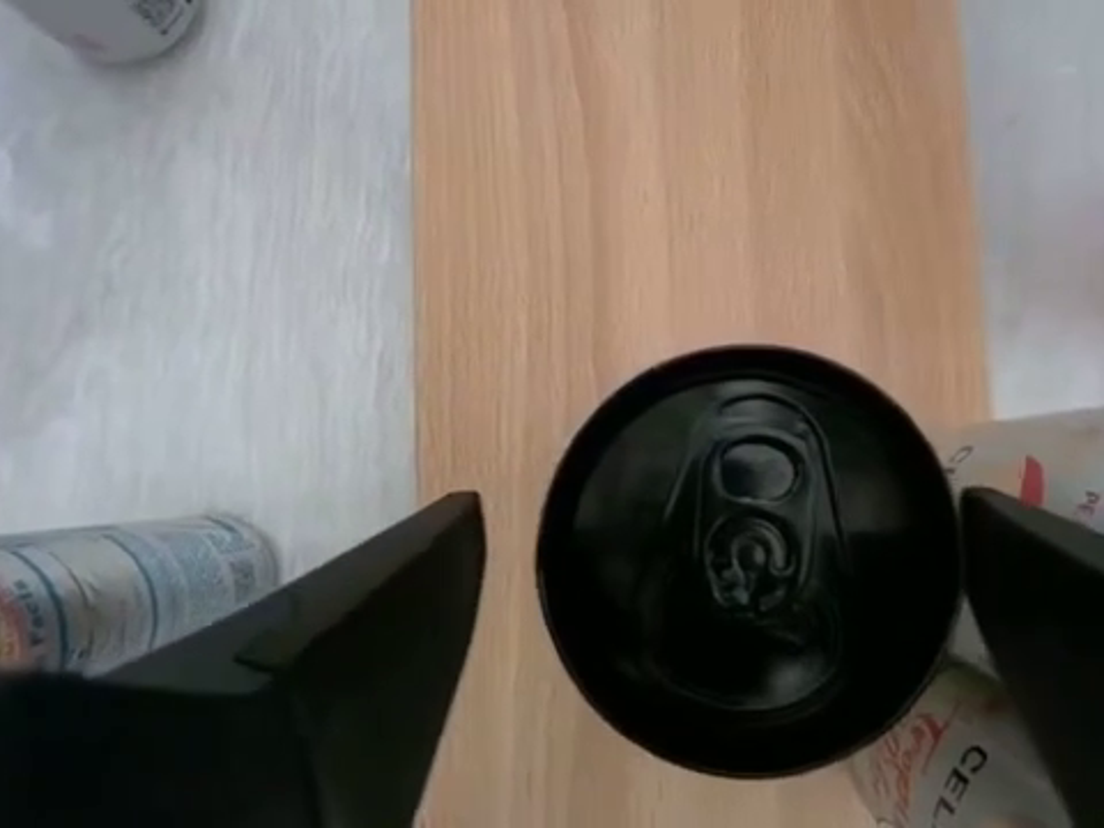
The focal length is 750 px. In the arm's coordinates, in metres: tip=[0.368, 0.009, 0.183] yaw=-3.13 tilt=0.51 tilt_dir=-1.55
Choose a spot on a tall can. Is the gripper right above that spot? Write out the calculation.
Tall can: pixel (67, 599)
Where the gripper would land: (724, 540)
Offset right in the image ≈ -0.157 m
Offset up in the image ≈ -0.016 m
Image right, in the arm's axes = (cos(yaw), sin(yaw)) = (cos(-3.13), sin(-3.13)) = (-1.000, -0.012)
Image up, in the arm's axes = (-sin(yaw), cos(yaw)) = (0.012, -1.000)
Move = offset right × image right + offset up × image up = -0.157 × (-1.000, -0.012) + (-0.016) × (0.012, -1.000) = (0.157, 0.018) m
New position = tip + move = (0.368, 0.009) + (0.157, 0.018) = (0.525, 0.027) m
Distance to move = √(0.157² + 0.018²) = 0.158 m
Lined up (within 0.02 m)? 0.158 ≥ 0.02, so no
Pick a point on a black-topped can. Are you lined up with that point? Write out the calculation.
Black-topped can: pixel (748, 550)
Where the gripper would land: (724, 540)
Offset right in the image ≈ 0.002 m
Offset up in the image ≈ -0.001 m
Image right, in the arm's axes = (cos(yaw), sin(yaw)) = (cos(-3.13), sin(-3.13)) = (-1.000, -0.012)
Image up, in the arm's axes = (-sin(yaw), cos(yaw)) = (0.012, -1.000)
Move = offset right × image right + offset up × image up = 0.002 × (-1.000, -0.012) + (-0.001) × (0.012, -1.000) = (-0.002, 0.001) m
New position = tip + move = (0.368, 0.009) + (-0.002, 0.001) = (0.366, 0.010) m
Distance to move = √((-0.002)² + 0.001²) = 0.002 m
Lined up (within 0.02 m)? 0.002 < 0.02, so yes
